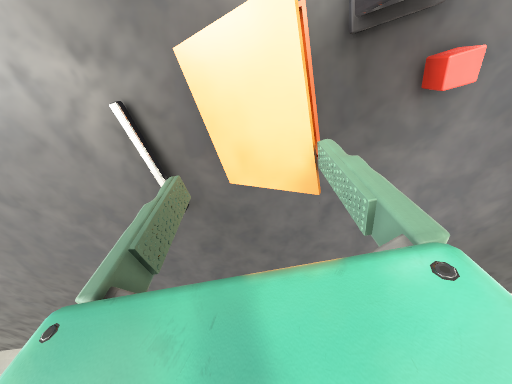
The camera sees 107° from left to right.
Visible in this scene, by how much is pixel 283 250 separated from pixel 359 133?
0.782 ft

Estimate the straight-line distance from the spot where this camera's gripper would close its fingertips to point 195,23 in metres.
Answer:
0.16

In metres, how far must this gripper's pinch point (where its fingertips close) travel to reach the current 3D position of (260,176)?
0.04

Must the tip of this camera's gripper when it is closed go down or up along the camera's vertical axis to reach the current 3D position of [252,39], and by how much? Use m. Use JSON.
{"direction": "up", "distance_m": 0.078}

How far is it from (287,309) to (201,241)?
33.9cm

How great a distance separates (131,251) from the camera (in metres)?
0.09

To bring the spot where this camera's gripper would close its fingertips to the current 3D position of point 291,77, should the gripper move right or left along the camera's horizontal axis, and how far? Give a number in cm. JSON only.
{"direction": "right", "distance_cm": 2.7}

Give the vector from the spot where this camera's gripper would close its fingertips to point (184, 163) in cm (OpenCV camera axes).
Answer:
(-9.5, -2.4, 12.0)

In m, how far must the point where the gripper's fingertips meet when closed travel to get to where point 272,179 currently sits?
0.04

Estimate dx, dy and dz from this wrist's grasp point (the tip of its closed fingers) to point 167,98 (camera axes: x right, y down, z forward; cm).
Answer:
(-9.7, -9.3, 7.4)

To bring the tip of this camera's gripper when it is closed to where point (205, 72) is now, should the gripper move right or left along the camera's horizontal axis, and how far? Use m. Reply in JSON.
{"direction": "left", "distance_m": 0.035}

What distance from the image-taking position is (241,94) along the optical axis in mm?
143

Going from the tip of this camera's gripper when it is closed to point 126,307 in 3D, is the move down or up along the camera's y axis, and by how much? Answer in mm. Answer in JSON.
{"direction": "down", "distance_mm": 46}

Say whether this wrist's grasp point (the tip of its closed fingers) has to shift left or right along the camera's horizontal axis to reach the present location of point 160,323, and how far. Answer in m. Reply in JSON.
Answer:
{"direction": "left", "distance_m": 0.017}

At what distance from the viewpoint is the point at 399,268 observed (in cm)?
4.1

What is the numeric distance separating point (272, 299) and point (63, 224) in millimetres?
454

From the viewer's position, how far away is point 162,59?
199 mm

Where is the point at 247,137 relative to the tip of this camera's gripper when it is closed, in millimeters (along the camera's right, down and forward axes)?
(-2, -32, 20)

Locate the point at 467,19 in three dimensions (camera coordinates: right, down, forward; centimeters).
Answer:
(19.9, -16.2, 17.8)

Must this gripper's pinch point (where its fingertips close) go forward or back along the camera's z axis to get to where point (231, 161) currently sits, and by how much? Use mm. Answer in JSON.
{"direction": "forward", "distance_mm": 52}
